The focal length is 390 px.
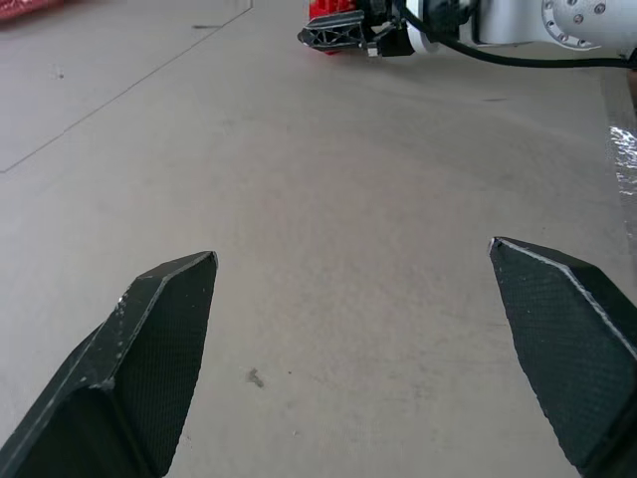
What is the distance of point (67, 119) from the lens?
0.31 m

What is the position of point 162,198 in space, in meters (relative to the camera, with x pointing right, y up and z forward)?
(-0.098, 0.026, 0.247)

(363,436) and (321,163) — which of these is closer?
(363,436)

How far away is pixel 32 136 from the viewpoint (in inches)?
11.59

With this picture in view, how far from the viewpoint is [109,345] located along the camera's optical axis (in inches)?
2.43

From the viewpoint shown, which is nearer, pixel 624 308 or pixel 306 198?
pixel 624 308

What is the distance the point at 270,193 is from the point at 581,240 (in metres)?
0.18

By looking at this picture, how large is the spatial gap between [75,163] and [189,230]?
118 mm

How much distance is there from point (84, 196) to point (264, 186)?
0.12 metres

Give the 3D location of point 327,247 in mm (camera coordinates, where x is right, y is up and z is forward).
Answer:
(5, -4, 215)

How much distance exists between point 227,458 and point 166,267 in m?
0.10

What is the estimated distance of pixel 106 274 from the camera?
0.680ft

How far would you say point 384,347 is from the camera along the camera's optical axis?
176mm

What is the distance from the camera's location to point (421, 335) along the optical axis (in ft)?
0.59

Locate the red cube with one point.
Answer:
[322, 10]

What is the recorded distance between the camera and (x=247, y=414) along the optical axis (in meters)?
0.16

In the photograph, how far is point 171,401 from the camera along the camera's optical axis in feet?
0.24

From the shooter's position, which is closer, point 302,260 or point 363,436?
point 363,436
